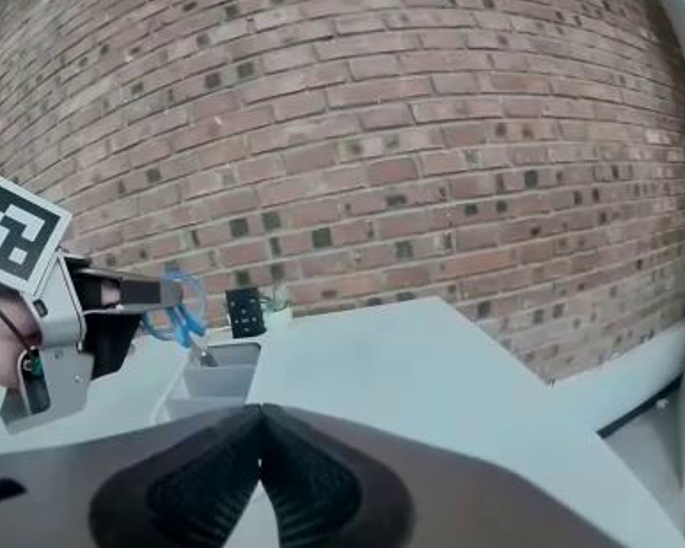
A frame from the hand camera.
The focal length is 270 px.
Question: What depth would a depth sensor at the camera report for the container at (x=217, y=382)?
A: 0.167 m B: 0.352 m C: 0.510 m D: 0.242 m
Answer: D

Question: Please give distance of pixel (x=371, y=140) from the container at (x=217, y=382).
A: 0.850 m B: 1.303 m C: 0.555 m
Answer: C

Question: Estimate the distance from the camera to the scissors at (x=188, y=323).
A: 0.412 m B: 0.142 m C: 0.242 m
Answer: C

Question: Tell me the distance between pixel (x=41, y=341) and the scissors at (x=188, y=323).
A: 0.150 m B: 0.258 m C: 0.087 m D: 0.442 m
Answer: A

